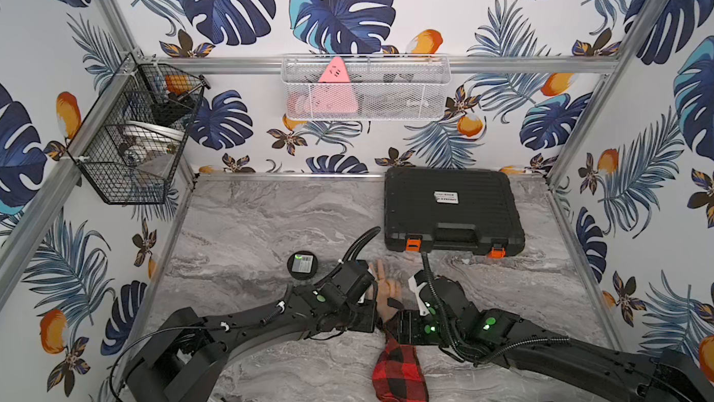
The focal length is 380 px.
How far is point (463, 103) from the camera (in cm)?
106.7
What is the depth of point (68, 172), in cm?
69.9
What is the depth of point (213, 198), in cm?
119.0
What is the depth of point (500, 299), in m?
0.971
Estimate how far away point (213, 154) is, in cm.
122.5
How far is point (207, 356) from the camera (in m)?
0.443
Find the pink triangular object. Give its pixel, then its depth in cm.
(335, 87), 94.1 cm
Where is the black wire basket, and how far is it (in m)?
(127, 150), 0.852 m
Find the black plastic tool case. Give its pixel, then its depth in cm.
(465, 210), 106.5 cm
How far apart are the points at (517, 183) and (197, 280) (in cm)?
100.8
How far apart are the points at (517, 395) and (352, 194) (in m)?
0.694
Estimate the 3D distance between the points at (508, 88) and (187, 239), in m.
0.984
